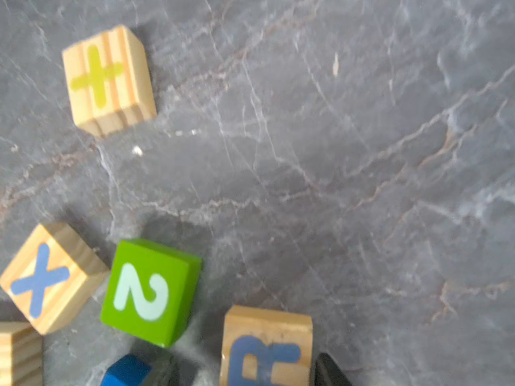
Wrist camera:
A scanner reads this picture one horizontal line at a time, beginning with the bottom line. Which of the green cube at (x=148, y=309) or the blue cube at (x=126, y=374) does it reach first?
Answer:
The blue cube.
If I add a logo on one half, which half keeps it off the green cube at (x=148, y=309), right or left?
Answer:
Right.
